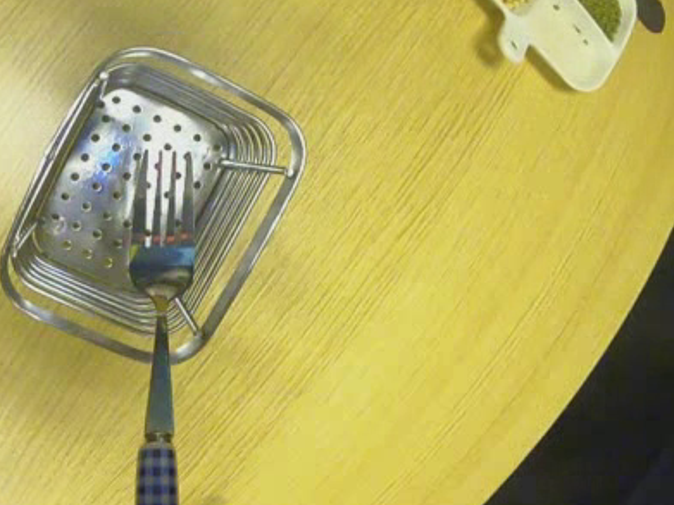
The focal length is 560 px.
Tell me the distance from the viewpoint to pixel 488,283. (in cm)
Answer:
It's roughly 36.1 cm from the lens.
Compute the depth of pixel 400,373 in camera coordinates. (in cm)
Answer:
Around 34.4 cm.
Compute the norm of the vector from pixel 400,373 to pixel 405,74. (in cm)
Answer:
~20.2 cm
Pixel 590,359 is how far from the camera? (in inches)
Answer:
Approximately 16.8 in.
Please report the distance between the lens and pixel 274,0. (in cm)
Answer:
About 27.5 cm.
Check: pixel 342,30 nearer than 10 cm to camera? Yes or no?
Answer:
no
